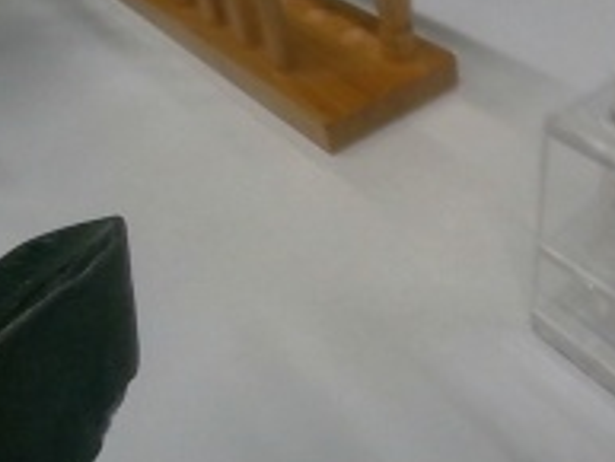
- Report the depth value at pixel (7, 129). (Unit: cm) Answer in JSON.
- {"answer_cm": 31.6}
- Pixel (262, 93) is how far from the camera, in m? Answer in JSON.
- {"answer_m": 0.292}
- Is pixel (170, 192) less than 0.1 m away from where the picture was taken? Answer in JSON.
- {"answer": false}
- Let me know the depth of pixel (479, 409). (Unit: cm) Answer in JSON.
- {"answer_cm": 17.7}
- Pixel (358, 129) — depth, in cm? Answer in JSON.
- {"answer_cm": 26.6}
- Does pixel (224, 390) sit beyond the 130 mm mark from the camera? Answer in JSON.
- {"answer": true}
